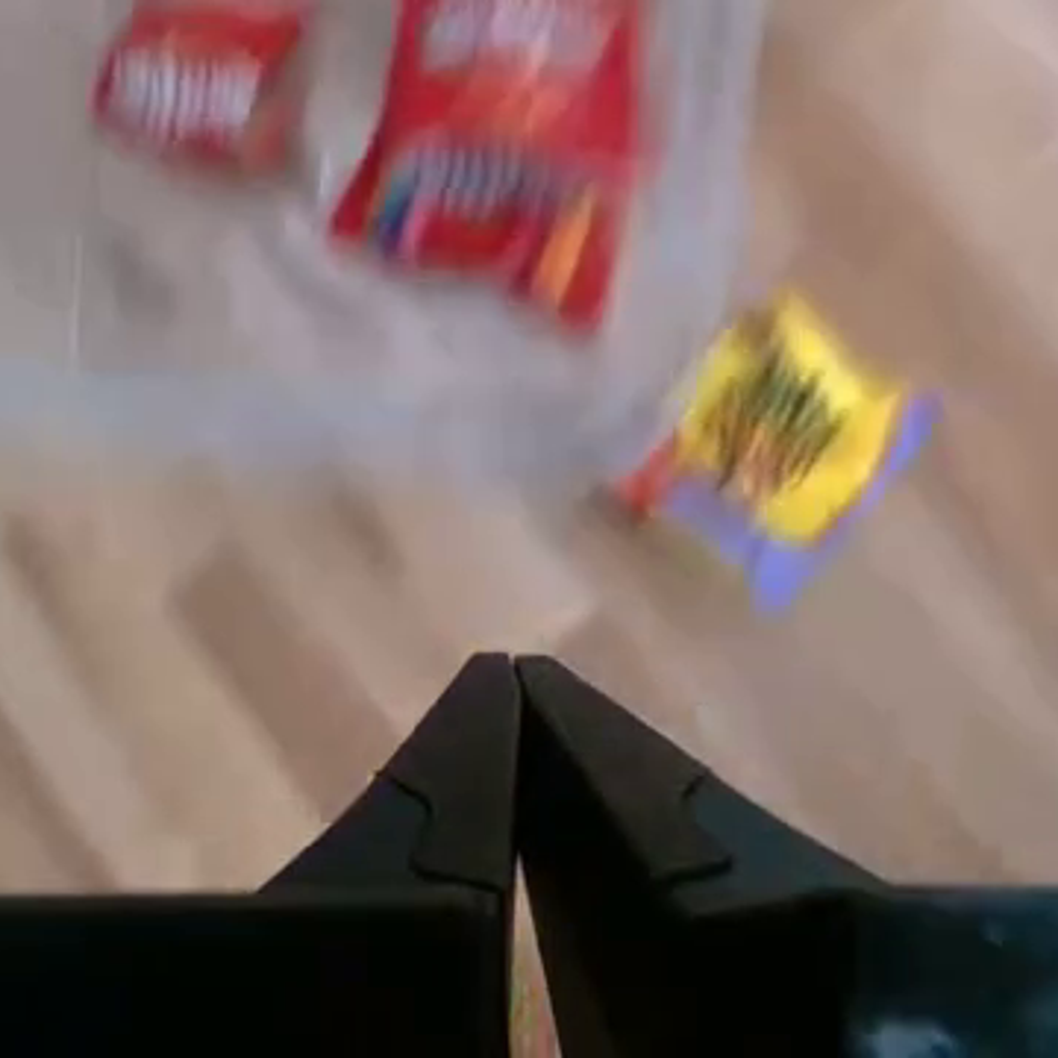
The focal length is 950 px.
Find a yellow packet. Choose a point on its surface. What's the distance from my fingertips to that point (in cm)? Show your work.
Where the fingertips would meet: at (524, 692), depth: about 10.9 cm
Yellow packet: at (783, 436), depth: about 30.8 cm
Ahead = object depth - fingertip depth = 30.8 - 10.9 = 19.9 cm
Right of the fingertips: about 10.3 cm
Down from the fingertips: about -4.9 cm
Distance = sqrt(ahead^2 + right^2 + down^2) = sqrt(19.9^2 + 10.3^2 + (-4.9)^2) = 22.9 cm
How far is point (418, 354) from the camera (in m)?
0.334
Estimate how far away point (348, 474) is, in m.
0.342
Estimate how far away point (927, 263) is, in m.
0.299
